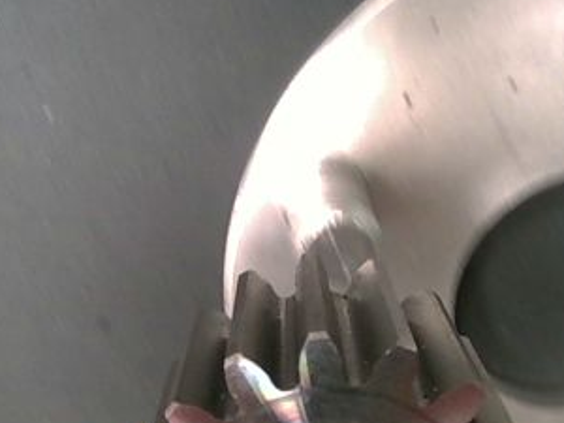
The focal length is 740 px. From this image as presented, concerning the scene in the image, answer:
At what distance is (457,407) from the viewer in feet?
0.24

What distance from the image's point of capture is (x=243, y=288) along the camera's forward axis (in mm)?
87

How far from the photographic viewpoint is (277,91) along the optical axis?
141 mm

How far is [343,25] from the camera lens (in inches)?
5.40

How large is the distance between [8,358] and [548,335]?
0.384 feet

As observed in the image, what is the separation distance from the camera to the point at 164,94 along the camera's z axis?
0.14 metres

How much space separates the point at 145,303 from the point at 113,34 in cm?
5.5

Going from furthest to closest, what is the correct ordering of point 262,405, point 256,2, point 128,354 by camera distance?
point 128,354
point 256,2
point 262,405

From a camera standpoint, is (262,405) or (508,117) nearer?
(262,405)

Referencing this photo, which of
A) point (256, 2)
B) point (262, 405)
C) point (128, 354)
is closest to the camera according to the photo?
point (262, 405)

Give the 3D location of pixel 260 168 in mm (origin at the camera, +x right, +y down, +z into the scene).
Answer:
(-4, -8, 142)

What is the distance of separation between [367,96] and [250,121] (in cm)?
2.2

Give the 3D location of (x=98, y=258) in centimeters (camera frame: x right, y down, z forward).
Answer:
(-3.8, 1.0, 15.1)

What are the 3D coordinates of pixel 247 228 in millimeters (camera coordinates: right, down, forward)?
(-7, 4, 146)

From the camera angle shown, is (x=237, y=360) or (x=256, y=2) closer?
(x=237, y=360)

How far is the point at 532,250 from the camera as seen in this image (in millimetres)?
151

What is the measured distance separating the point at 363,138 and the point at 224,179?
28 mm

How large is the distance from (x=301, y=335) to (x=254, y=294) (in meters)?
0.01

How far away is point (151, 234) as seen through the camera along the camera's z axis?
149mm

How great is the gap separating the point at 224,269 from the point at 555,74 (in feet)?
0.24

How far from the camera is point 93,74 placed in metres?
0.14

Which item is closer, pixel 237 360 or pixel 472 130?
pixel 237 360

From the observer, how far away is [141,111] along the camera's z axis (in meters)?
0.14
